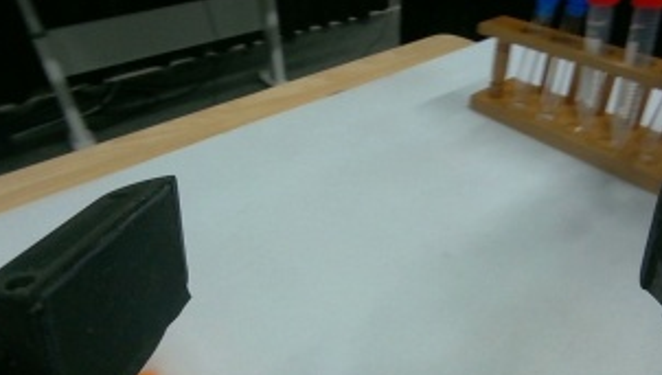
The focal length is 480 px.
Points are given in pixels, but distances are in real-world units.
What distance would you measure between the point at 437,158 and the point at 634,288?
17.5 centimetres

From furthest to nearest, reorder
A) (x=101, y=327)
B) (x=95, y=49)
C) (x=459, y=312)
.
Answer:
(x=95, y=49) > (x=459, y=312) > (x=101, y=327)

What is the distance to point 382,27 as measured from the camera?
100.47 inches

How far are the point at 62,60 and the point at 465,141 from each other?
1.53m

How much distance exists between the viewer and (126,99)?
1955 mm

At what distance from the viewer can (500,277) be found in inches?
11.21

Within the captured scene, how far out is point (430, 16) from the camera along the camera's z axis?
1451 mm

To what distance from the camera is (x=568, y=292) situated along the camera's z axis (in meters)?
0.27

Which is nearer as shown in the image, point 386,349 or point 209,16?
point 386,349

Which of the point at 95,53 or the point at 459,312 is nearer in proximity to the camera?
the point at 459,312

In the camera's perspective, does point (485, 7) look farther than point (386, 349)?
Yes

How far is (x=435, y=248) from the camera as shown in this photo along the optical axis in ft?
1.02

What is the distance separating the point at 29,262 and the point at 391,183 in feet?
1.04

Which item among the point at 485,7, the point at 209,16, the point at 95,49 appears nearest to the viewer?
the point at 485,7

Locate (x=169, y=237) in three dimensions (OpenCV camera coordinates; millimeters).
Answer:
(-28, 9, 85)

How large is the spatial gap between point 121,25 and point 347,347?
1632 mm

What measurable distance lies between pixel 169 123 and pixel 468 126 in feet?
1.00

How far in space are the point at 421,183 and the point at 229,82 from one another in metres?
1.80

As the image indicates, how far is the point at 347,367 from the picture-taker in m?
0.24

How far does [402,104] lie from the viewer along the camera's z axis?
47.5 cm

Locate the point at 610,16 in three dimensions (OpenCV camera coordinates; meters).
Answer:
(0.204, -0.125, 0.328)

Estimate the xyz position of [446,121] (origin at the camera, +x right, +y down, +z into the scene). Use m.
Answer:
(0.109, -0.062, 0.443)

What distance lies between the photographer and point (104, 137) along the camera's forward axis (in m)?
1.73
